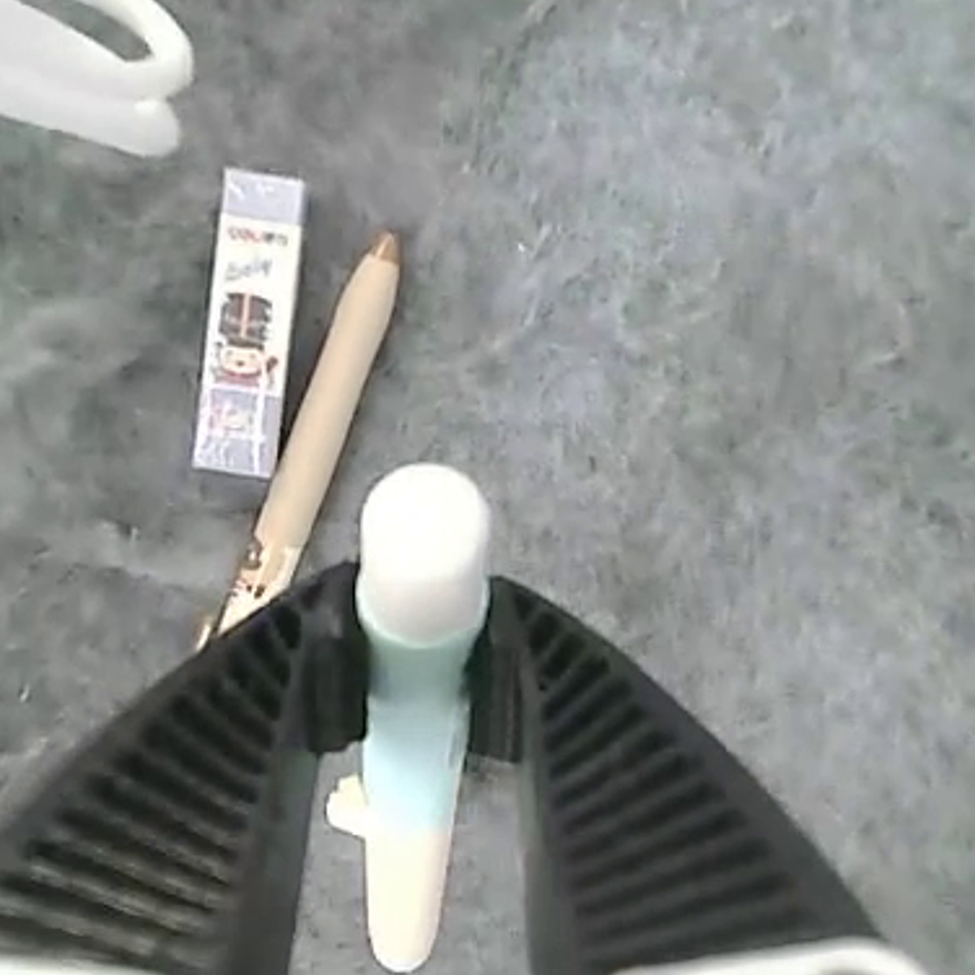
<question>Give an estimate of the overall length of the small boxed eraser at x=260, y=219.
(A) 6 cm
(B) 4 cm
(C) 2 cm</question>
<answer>A</answer>
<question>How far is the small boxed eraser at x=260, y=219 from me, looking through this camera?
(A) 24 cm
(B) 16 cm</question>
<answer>A</answer>
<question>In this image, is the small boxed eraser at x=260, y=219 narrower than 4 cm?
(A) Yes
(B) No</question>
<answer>A</answer>
